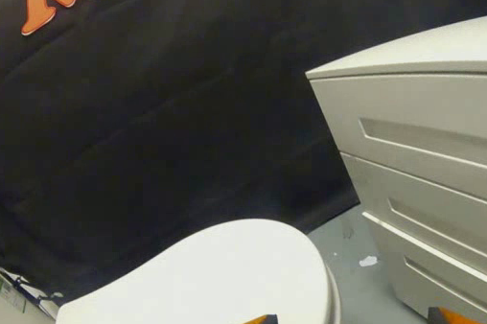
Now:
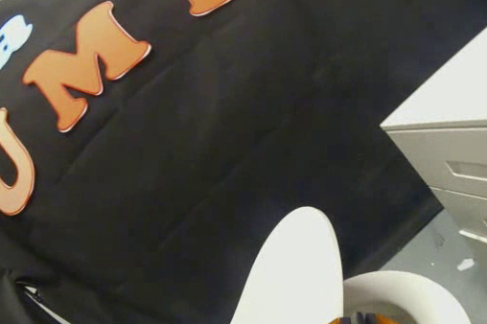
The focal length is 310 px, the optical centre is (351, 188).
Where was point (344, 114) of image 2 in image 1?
[289, 80]
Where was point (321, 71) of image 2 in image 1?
[282, 34]
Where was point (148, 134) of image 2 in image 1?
[97, 57]
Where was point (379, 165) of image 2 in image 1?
[310, 140]
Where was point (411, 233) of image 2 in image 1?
[323, 219]
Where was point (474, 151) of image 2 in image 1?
[389, 106]
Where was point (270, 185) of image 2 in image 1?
[193, 131]
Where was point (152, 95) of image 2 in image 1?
[117, 20]
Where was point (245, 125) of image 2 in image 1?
[189, 68]
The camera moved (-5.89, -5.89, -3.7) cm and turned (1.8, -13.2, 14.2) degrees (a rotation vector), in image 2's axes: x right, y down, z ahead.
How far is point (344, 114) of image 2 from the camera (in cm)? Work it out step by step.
Match in image 1: (289, 80)
Lens distortion: too large to triangulate
Estimated depth ≈ 125.3 cm
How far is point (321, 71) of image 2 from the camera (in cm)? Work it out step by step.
Match in image 1: (282, 34)
Lens distortion: too large to triangulate
Estimated depth ≈ 113.8 cm
